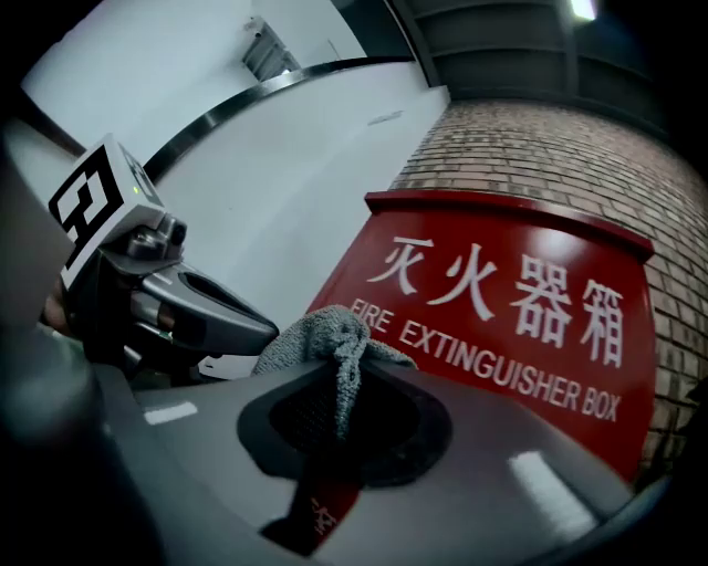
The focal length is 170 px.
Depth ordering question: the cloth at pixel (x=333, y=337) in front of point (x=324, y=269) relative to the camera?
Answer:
Yes
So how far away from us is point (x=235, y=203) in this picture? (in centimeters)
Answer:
38.7 cm
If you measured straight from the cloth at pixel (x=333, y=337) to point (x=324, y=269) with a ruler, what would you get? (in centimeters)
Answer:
39.1 cm
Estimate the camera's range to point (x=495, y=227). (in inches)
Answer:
4.9 in
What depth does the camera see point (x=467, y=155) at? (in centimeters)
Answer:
50.7 cm
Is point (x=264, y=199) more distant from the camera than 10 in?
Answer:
Yes
